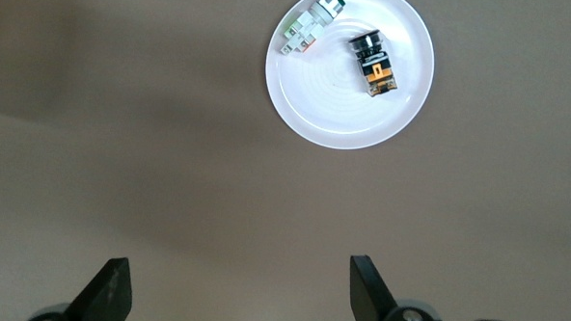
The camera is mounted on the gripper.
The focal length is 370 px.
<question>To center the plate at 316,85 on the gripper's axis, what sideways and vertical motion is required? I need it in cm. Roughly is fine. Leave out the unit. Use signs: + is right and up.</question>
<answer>7, 8</answer>
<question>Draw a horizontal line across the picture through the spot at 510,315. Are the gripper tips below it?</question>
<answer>no</answer>
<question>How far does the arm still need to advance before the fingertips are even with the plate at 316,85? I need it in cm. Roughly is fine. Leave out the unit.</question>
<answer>28</answer>
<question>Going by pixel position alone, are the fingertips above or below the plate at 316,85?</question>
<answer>below</answer>
